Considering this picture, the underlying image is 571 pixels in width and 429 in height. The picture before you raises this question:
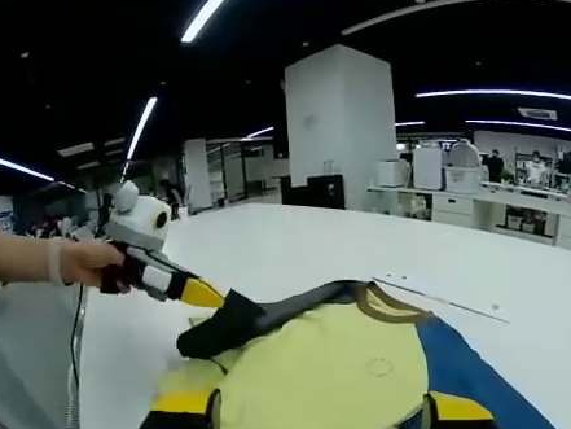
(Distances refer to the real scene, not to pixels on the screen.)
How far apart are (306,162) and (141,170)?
14.091 ft

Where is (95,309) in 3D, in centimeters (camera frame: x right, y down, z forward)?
(-46.2, 19.3, 50.7)

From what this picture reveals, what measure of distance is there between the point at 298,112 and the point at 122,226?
333.5 cm

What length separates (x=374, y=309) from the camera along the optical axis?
39.1 centimetres

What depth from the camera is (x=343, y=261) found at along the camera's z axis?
0.64 meters

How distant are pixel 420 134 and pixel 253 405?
6611 millimetres

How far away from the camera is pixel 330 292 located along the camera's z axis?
17.61 inches

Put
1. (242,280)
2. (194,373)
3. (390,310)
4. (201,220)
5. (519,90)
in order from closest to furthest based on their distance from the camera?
(194,373), (390,310), (242,280), (201,220), (519,90)

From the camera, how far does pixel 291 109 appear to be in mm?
3413

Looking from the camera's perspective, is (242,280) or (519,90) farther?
(519,90)

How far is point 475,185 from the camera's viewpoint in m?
1.97

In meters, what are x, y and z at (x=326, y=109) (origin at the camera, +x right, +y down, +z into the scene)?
(0.441, -1.229, 2.981)

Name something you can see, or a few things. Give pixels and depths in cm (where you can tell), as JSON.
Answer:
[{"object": "desk", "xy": [562, 310]}, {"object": "yellow garment", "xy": [303, 394], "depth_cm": 22.8}, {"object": "blue template", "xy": [497, 407], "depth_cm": 15.5}]

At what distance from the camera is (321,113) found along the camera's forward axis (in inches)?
119.76

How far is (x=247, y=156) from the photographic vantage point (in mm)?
6123

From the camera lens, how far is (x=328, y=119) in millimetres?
2983

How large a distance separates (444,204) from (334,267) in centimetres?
192.1

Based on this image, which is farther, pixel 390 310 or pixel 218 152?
pixel 218 152
